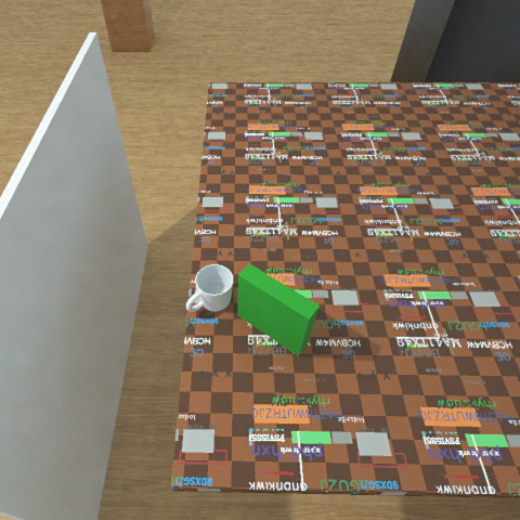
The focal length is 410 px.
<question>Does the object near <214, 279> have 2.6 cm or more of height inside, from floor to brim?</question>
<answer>Yes</answer>
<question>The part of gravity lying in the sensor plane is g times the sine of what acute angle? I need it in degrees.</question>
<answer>39 degrees</answer>
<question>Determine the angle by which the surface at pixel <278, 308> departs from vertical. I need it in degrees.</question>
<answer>1 degree</answer>
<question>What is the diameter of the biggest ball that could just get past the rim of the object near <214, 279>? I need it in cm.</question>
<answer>6.8 cm</answer>
